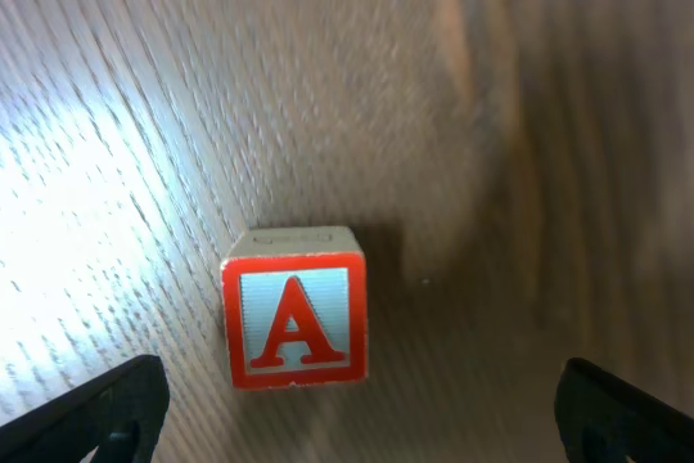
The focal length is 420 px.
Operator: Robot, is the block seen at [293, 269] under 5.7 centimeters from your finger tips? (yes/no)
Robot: Yes.
